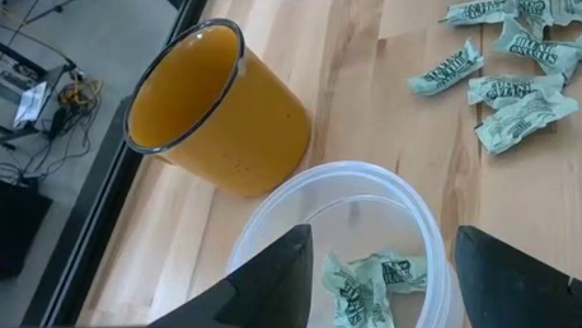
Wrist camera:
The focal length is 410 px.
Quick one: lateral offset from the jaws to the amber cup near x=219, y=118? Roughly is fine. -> 9 cm left
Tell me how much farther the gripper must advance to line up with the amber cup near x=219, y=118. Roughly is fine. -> 16 cm
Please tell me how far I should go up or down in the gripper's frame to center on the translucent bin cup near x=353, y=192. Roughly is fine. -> 2 cm down
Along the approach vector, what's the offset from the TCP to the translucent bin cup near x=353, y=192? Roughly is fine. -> 9 cm
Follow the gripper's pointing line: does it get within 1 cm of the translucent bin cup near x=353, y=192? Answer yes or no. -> no
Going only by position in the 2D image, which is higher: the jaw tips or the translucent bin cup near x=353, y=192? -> the translucent bin cup near x=353, y=192
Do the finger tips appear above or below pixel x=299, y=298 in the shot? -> above
